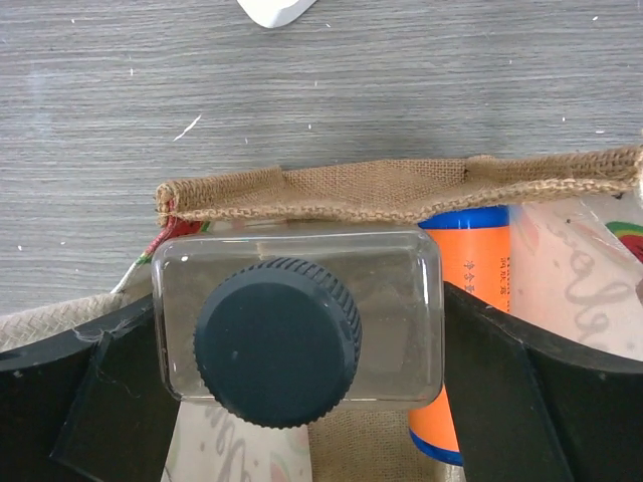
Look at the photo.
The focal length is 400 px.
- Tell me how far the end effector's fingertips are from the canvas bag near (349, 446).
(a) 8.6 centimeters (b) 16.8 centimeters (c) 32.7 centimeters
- b
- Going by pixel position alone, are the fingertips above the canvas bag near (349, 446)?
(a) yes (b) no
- a
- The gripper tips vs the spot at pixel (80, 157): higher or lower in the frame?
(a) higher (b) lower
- b
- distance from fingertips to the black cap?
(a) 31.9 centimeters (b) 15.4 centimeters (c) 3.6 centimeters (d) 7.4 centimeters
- d
